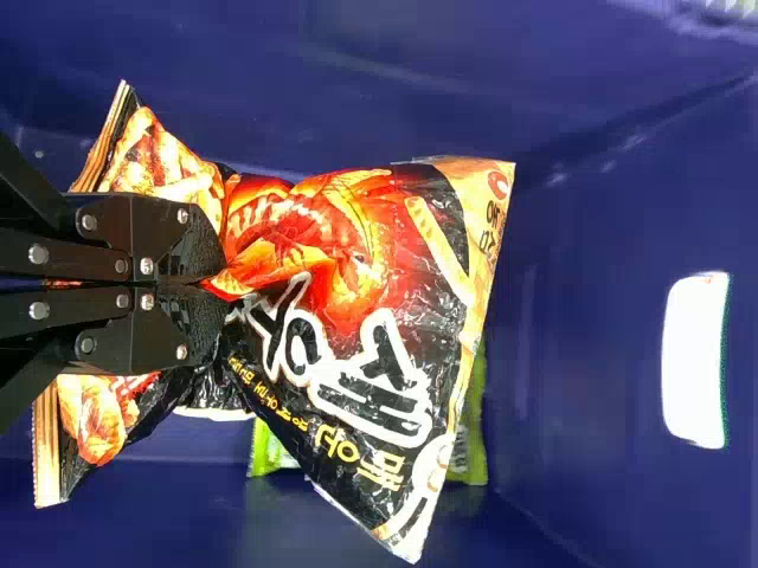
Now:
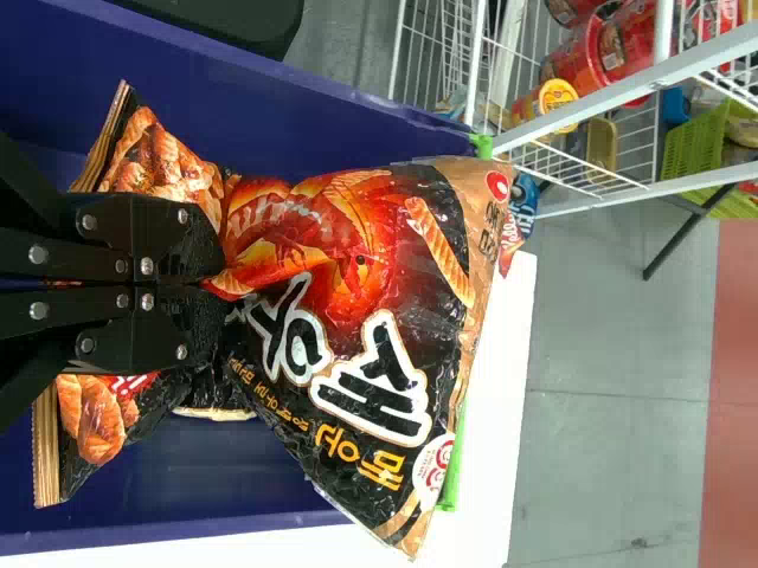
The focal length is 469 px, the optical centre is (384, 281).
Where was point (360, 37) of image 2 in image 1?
out of view
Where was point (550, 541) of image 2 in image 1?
out of view
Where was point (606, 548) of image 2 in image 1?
out of view
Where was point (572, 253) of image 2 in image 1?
out of view
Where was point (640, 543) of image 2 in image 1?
out of view
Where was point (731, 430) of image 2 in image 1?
out of view
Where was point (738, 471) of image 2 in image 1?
out of view
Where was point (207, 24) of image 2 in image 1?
out of view
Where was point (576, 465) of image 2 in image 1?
out of view
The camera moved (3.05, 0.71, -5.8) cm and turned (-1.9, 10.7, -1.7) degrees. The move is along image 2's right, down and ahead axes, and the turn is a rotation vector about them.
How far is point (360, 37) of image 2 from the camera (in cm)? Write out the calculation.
Match in image 1: out of view, so can't triangulate
Depth: about 27.9 cm
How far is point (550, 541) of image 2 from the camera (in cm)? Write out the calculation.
Match in image 1: out of view, so can't triangulate
Depth: about 33.7 cm
